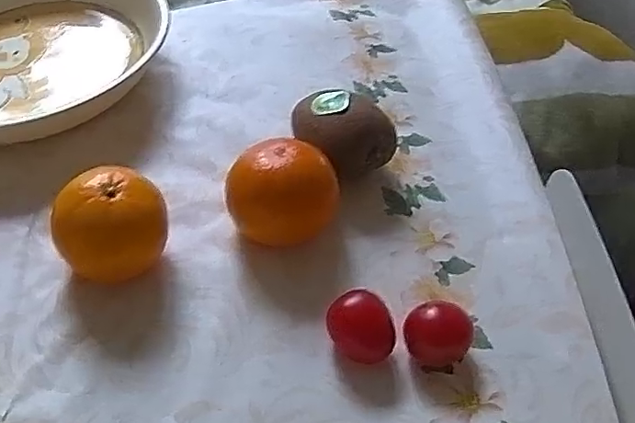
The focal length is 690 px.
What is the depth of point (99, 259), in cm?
30.3
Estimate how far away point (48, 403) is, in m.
0.286
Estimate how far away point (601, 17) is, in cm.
98.3
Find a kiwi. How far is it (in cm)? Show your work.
Location: (343, 132)
Opposite edges: (308, 96), (385, 164)
Size in the image = √((385 - 308)² + (164 - 96)²) = 103 px
True size ≈ 5.5 cm
Distance from the camera = focal length × true size / size in the image = 690 × 5.5 / 103 = 36.8 cm
